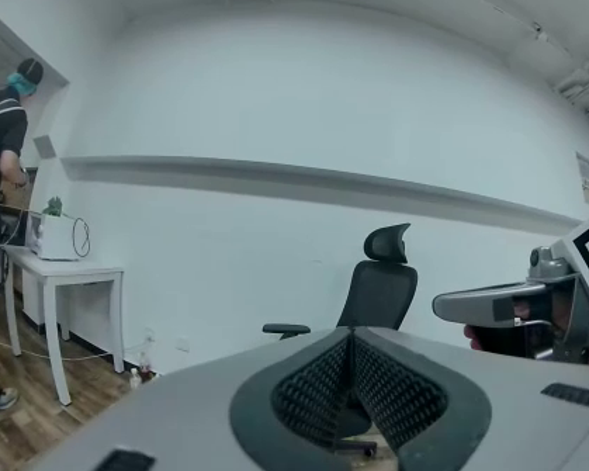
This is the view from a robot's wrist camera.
Work out how far the point at (x=329, y=137) is from the camera's viewpoint. [cm] No need to be exact. Number only.
Answer: 106
Work out how far the point at (x=172, y=89) is from the camera's viewpoint. [cm] No need to be exact. Number only.
Answer: 120
Work out how far the point at (x=384, y=221) is from the camera's viewpoint. [cm] No need to be exact. Number only.
Answer: 113
Work out how far the point at (x=383, y=165) is from the camera's viewpoint. [cm] No need to be exact. Number only.
Answer: 101
Work out how far the point at (x=482, y=242) is from the camera's viewpoint. [cm] No need to be exact. Number only.
Answer: 104
Work out how far the point at (x=453, y=110) is from the camera's viewpoint. [cm] No need to be exact. Number only.
Answer: 98
What's the range from the camera to the point at (x=480, y=227) in cm? No need to be exact. Number only.
Answer: 105
